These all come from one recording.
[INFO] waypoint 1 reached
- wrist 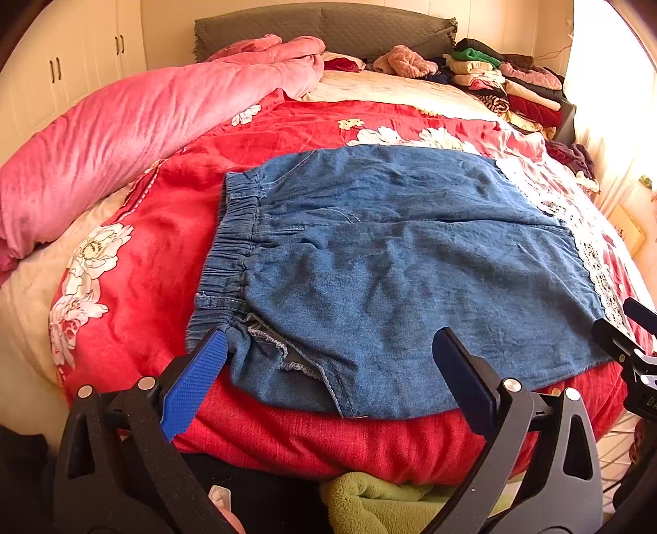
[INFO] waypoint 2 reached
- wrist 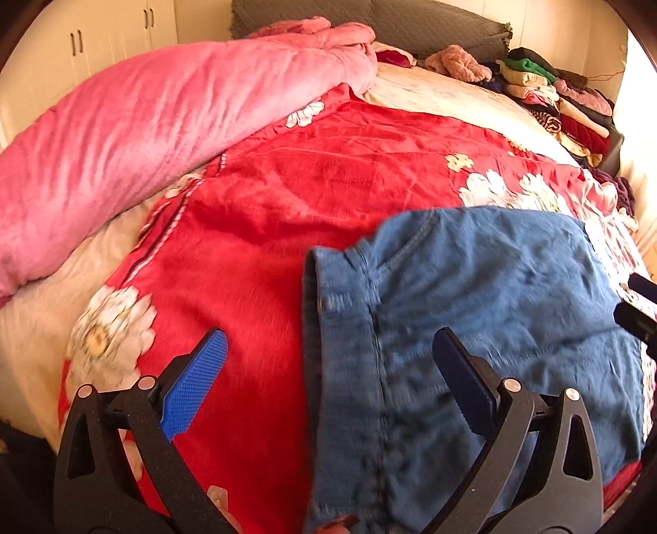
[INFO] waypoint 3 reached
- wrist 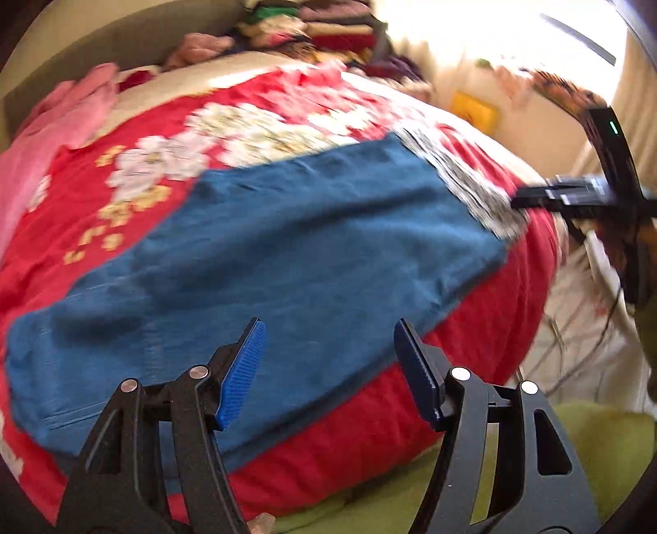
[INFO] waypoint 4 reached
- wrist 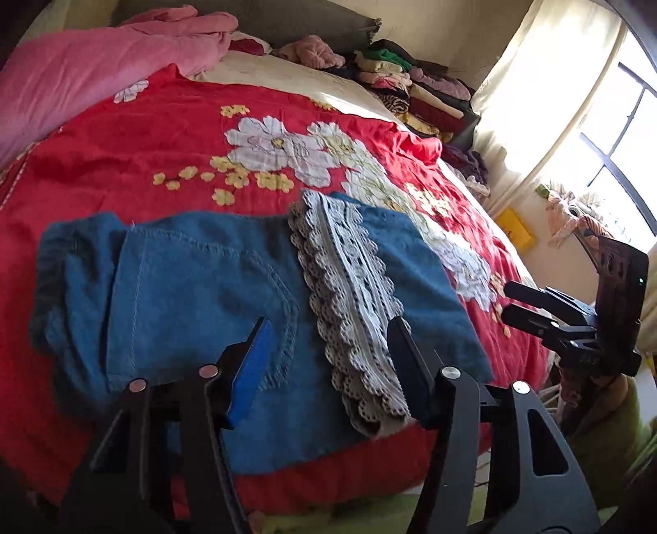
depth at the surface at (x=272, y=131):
34.2 centimetres
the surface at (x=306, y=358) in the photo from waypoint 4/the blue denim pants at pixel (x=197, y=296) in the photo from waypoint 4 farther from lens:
the surface at (x=306, y=358) in the photo from waypoint 4
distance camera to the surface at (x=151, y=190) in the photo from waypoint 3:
22.4 centimetres
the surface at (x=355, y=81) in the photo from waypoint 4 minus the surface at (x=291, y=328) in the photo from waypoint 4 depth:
129.4 centimetres
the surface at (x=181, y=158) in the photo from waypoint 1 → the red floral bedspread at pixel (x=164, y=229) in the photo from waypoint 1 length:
15.3 centimetres
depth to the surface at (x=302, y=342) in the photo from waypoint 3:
14.7 centimetres
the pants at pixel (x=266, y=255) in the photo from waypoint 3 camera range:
17.5 centimetres
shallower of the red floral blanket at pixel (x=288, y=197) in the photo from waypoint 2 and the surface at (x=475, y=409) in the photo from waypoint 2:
the surface at (x=475, y=409) in the photo from waypoint 2
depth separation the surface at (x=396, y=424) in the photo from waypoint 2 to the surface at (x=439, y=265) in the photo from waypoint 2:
7.3 centimetres
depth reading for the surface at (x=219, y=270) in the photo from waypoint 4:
15.3 centimetres
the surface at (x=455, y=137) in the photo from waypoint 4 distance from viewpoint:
164.5 centimetres
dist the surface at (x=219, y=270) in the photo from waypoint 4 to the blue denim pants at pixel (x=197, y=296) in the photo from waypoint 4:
2.6 centimetres
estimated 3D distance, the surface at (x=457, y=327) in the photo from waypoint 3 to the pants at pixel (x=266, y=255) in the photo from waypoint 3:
15.3 centimetres
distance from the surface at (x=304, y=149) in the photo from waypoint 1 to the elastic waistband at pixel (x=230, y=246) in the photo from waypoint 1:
21.0 centimetres
